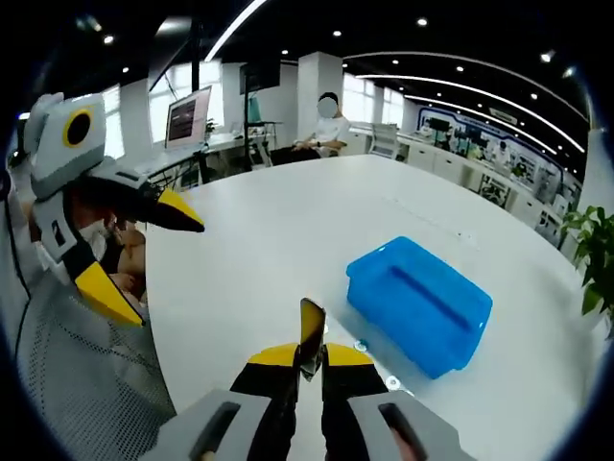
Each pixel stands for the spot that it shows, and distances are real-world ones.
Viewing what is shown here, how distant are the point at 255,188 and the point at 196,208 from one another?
7.16 inches

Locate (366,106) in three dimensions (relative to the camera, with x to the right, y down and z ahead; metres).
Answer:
(1.572, -3.811, 4.462)

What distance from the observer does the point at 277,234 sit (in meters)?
0.364

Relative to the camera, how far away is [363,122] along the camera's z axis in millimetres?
4438

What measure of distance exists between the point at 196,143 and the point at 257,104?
1252 millimetres

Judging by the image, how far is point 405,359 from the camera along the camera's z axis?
17.7 centimetres

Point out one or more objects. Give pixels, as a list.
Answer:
- tweezers [312,331]

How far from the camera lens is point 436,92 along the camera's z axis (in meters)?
3.473

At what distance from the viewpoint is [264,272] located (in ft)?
0.939

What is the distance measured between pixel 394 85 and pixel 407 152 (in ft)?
12.933

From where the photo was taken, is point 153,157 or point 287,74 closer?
point 153,157

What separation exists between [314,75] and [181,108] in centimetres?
352.4

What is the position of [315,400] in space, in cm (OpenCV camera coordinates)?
(0.5, 14.4, 14.6)

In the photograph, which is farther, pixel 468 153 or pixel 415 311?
pixel 468 153

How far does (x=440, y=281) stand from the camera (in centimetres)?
23.1

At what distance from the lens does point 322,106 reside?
1821 mm

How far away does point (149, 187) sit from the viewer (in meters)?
0.128

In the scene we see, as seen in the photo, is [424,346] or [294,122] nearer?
[424,346]
